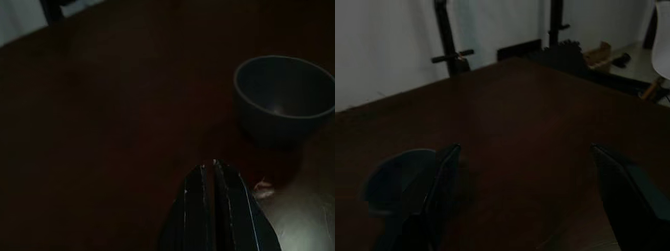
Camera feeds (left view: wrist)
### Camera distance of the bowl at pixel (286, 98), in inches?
Close to 10.4 inches.

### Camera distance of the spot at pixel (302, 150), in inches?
Close to 9.7 inches.

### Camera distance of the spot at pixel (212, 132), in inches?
Close to 10.6 inches.

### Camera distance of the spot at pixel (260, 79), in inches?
Close to 10.4 inches.

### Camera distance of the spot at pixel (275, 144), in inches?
Close to 9.2 inches.

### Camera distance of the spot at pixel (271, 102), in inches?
Close to 10.7 inches.

